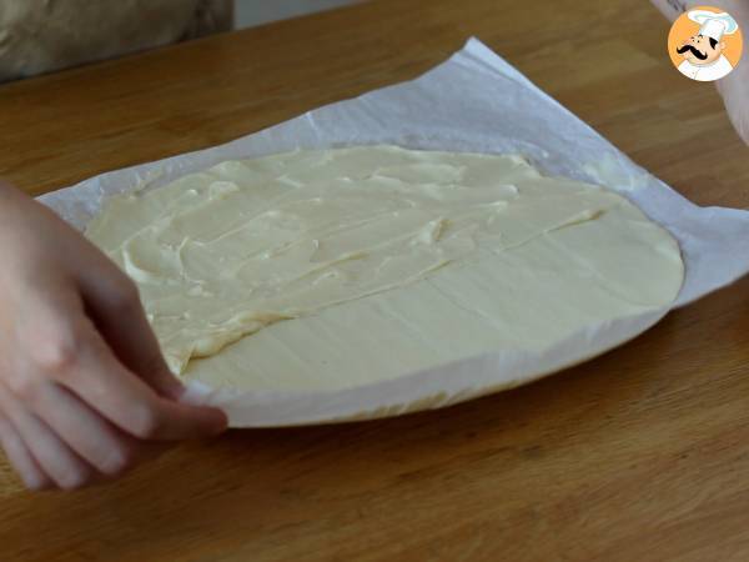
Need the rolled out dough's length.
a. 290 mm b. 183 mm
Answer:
a. 290 mm
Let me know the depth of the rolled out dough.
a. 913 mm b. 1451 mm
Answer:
a. 913 mm
